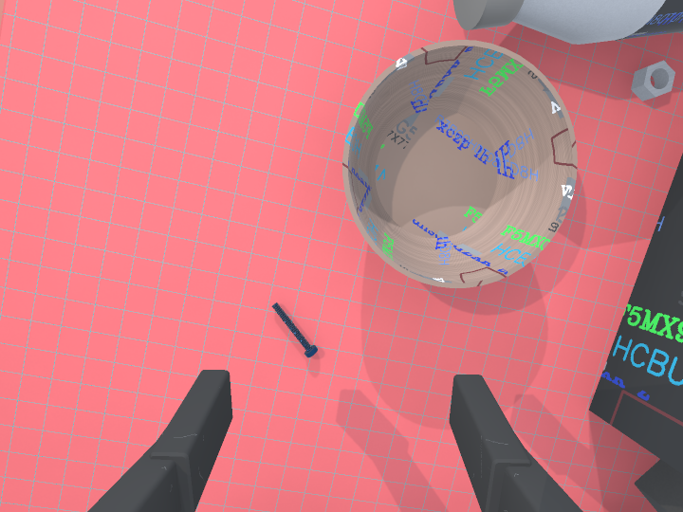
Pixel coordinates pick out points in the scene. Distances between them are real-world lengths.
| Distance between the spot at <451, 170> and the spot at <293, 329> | 3.5 inches |
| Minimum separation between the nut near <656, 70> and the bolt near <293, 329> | 6.8 inches |
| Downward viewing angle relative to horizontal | 81 degrees |
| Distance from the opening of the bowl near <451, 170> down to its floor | 1.0 inches |
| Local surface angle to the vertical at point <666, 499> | 0 degrees |
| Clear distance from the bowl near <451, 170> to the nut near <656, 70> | 2.4 inches |
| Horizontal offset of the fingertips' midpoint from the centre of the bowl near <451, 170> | 3.1 inches |
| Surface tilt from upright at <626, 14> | 28 degrees |
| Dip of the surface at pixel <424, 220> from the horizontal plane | 0 degrees |
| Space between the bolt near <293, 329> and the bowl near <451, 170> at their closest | 1.9 inches |
